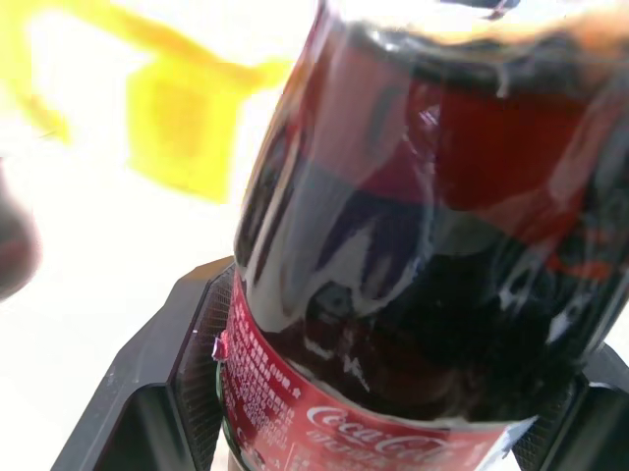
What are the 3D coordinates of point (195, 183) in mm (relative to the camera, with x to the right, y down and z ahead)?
(-68, -31, 221)

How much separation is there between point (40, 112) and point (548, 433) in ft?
0.895

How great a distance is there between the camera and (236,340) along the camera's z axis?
62 millimetres

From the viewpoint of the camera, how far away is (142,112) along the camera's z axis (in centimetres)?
19.4

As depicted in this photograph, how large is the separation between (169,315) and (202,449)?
2.4 cm

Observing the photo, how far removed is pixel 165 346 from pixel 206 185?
0.171m

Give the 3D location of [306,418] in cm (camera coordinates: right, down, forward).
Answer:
(-0.1, 2.6, 5.6)

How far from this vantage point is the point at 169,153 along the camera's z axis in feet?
0.686

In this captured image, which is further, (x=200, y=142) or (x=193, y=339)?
(x=200, y=142)

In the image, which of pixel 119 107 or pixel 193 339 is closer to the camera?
pixel 193 339

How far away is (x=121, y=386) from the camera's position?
57 millimetres

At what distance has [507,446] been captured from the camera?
62mm

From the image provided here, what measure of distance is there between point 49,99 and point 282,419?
23.3 cm

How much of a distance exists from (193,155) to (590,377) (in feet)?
0.634

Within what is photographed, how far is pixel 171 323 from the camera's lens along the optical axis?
2.58 inches

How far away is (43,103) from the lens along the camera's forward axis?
0.215 meters

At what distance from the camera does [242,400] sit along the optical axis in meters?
0.062

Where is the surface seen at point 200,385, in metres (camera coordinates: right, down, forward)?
(-0.019, 0.024, 0.063)

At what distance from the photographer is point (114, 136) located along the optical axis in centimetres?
21.4

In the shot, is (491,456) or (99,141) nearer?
(491,456)
